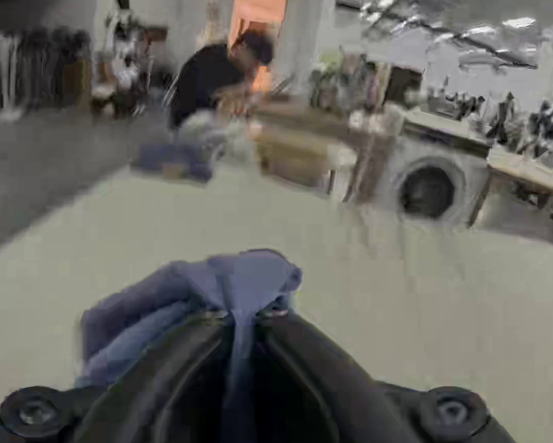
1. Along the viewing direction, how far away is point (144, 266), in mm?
616mm
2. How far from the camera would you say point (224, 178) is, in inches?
42.9in
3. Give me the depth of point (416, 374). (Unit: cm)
51.4cm
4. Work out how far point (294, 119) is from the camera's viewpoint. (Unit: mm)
1568mm
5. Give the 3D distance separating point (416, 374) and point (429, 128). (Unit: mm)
1272mm
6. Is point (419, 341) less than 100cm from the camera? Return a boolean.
true
